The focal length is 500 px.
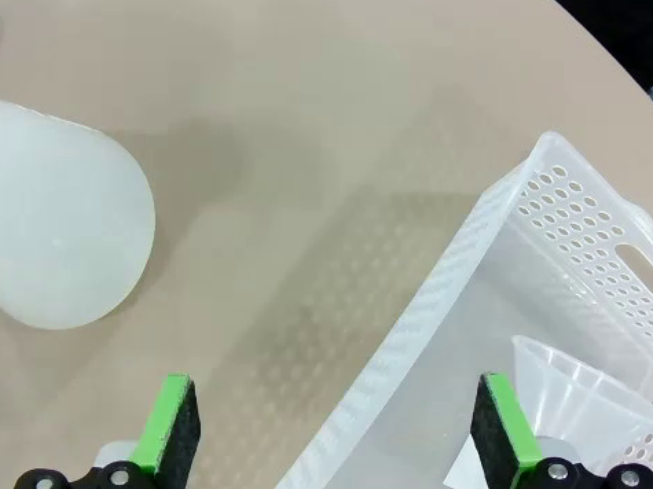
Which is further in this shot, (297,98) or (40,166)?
(297,98)

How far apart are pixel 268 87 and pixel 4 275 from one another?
0.18 metres

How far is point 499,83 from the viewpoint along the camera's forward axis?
30.2 centimetres

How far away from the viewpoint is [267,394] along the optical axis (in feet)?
0.83

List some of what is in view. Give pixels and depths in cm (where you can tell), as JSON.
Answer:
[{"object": "clear funnel", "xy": [576, 394]}, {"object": "flask", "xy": [35, 230], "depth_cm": 14.6}]

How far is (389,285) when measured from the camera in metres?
0.27

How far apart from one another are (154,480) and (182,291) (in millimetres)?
168

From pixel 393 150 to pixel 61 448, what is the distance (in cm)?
25.2

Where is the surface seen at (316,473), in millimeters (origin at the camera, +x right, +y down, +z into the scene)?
(-4, 93, 189)

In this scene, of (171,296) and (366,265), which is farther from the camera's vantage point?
(366,265)

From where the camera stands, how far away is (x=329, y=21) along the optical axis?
285 millimetres

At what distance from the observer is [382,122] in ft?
0.93

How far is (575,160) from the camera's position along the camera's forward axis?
0.729 feet

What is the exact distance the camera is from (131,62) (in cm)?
26.1

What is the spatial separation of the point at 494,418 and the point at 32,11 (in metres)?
0.33

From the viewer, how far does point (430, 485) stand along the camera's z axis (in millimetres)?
263

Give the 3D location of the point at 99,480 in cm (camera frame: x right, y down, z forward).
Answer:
(-4.6, 4.8, 8.7)

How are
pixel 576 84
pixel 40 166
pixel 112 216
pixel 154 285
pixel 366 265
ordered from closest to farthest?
pixel 40 166, pixel 112 216, pixel 154 285, pixel 366 265, pixel 576 84
